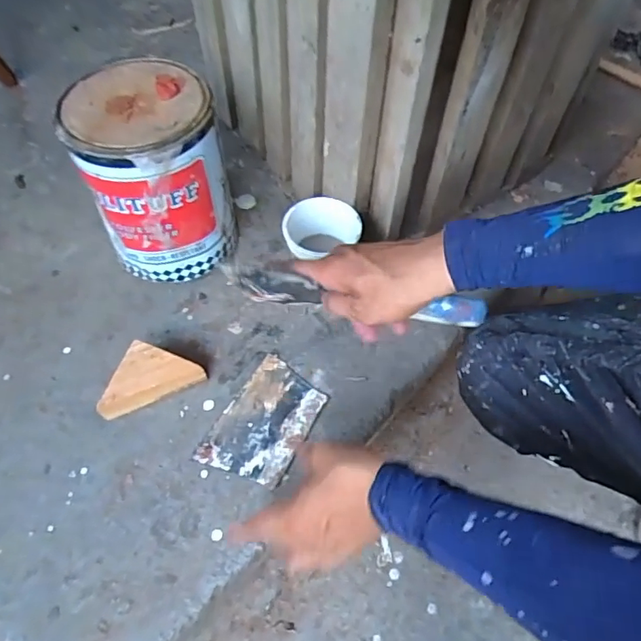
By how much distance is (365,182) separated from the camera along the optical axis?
2.032 ft

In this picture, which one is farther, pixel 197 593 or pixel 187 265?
pixel 187 265

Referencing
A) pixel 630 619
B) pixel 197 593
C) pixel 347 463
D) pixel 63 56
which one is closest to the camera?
pixel 630 619

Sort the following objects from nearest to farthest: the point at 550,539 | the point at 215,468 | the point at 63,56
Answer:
the point at 550,539 → the point at 215,468 → the point at 63,56

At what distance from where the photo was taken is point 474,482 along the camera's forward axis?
2.137ft

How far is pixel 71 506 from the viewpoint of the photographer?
54.4cm

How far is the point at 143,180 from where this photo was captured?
53.7cm

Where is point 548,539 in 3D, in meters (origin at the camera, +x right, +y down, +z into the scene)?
(0.135, 0.130, 0.310)

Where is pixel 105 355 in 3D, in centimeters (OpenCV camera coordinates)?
(-25.6, 4.2, 62.2)

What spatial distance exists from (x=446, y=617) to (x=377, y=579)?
0.274 ft

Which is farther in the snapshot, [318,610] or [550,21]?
[318,610]

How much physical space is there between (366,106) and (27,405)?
19.61 inches

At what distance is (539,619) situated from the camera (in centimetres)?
29.0

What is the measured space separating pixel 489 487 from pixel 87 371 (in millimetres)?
506

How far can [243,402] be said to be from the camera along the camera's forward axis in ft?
1.95

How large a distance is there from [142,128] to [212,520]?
0.41 metres

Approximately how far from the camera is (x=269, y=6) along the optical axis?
555 mm

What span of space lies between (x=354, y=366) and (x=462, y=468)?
19.4 cm

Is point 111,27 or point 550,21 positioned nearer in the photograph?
point 550,21

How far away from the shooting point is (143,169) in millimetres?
524

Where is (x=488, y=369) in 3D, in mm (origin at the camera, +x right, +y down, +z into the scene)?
(166, 48, 517)

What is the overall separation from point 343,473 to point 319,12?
16.98 inches

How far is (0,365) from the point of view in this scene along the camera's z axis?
2.028 feet
